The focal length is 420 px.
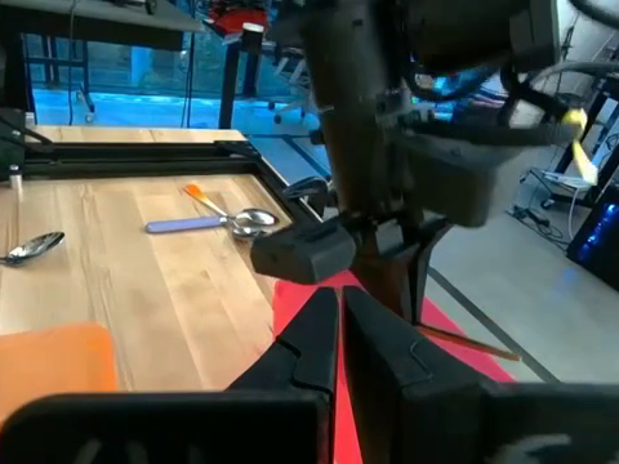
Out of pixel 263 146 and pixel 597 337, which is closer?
pixel 597 337

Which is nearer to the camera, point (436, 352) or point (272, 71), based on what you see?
point (436, 352)

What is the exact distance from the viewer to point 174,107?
133.01 inches

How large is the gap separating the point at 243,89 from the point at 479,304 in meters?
2.583

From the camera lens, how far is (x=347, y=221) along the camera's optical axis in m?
0.246

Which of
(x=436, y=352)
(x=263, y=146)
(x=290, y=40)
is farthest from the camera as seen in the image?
(x=263, y=146)

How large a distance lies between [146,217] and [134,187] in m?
0.075

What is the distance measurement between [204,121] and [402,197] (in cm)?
323.3

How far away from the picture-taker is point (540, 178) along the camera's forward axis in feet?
11.535

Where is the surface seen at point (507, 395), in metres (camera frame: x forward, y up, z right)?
(0.037, -0.014, 0.017)

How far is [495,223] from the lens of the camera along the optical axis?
285.8 centimetres

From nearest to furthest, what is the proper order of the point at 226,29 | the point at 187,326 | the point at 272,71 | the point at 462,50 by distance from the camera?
the point at 462,50
the point at 187,326
the point at 226,29
the point at 272,71

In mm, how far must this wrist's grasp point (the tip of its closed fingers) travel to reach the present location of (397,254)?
148

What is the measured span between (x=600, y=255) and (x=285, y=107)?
2.566 m

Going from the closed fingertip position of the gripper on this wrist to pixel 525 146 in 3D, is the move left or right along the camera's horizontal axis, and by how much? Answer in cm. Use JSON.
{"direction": "right", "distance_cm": 9.7}

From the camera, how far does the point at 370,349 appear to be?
0.242ft

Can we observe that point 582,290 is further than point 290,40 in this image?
Yes

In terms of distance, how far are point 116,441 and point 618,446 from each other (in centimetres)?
4.3

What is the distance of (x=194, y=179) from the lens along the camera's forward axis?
23.58 inches

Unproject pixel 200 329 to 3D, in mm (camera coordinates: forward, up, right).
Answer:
(365, -86, -96)

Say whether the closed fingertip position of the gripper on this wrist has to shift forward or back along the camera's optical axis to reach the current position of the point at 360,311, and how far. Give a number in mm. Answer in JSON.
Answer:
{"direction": "back", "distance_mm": 22}

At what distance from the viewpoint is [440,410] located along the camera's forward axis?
0.157ft

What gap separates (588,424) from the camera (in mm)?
36

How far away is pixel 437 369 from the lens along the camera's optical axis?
6.4cm

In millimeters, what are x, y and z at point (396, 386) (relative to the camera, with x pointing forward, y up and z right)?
(61, -22, 13)

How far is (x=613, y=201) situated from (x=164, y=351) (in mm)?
2814

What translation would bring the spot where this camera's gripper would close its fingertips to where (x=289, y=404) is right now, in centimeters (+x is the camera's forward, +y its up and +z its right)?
(-7.5, 0.5, -1.0)
